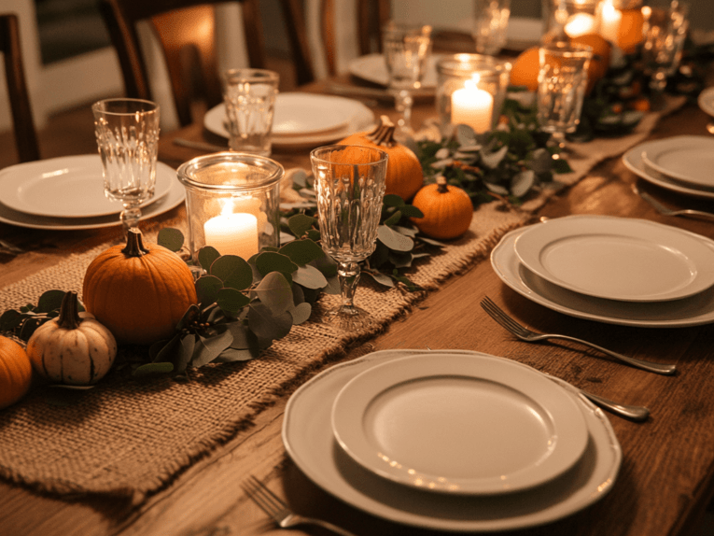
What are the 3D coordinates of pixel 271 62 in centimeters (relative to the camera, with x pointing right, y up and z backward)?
(-70, 168, -583)

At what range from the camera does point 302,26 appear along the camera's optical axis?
2.31 m

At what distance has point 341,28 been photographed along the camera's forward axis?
17.2ft

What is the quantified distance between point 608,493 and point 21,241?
0.88 metres

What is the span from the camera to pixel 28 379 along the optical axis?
698 millimetres

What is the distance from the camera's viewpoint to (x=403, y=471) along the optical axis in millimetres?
574

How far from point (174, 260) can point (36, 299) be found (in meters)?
0.23

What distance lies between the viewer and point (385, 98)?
5.95 ft

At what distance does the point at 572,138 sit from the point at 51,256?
3.71 ft

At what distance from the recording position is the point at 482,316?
90 cm

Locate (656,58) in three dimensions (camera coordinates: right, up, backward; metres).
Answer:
(0.79, 0.55, -1.87)

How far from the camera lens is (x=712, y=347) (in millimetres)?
842

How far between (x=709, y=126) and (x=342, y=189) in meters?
1.32

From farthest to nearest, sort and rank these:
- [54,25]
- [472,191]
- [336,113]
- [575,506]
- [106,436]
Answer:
[54,25], [336,113], [472,191], [106,436], [575,506]

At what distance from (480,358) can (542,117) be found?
0.84 m

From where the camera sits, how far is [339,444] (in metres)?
0.61

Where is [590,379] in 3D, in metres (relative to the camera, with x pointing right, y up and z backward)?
(0.25, -0.12, -0.78)

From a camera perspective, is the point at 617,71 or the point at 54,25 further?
the point at 54,25

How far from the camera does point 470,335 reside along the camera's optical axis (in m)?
0.86

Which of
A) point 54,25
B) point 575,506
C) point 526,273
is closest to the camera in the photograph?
point 575,506

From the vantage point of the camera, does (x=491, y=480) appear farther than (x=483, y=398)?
No

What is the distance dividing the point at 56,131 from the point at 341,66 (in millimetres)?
2093

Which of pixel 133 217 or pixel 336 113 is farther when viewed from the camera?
pixel 336 113
